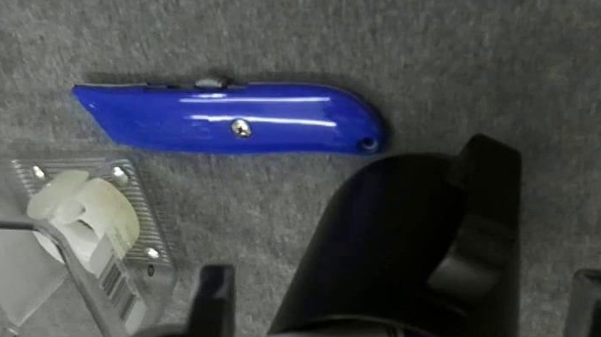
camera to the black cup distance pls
20.6 centimeters
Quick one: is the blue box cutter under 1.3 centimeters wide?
No
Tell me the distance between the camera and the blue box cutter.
26.0 centimeters
